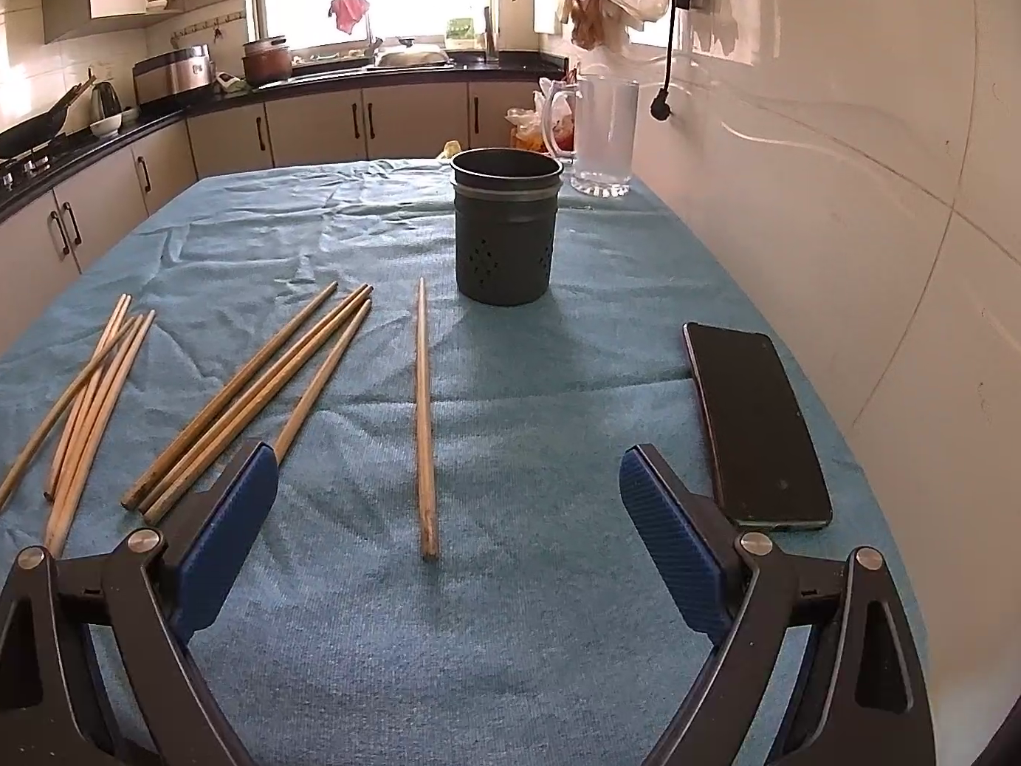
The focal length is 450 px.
### whats closer to the camera the blue cloth or the chopstick at pixel [187, 436]
The blue cloth

### What does the dark holder cup measure across? No need to be exact.
7 cm

